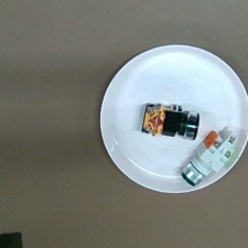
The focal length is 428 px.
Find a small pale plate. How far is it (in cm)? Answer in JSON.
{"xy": [166, 76], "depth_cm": 52.6}
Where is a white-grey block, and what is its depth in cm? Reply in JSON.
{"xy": [212, 155], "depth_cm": 51.0}
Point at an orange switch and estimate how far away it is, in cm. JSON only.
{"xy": [169, 121], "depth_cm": 50.7}
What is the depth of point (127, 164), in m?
0.53
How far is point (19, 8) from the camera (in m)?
0.51
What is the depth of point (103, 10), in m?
0.52
